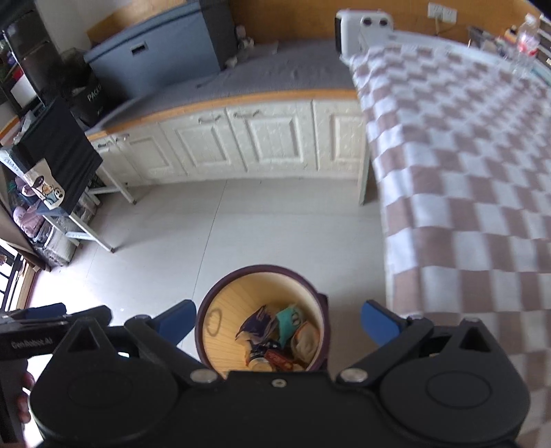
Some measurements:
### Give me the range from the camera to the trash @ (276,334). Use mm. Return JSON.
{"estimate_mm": 588}

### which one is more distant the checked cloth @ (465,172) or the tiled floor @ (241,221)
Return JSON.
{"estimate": "tiled floor"}

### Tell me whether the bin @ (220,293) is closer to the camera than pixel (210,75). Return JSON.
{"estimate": true}

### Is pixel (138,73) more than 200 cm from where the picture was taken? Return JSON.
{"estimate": false}

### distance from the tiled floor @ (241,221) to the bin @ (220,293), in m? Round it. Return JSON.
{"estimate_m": 0.71}

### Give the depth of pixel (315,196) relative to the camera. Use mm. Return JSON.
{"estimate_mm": 1169}

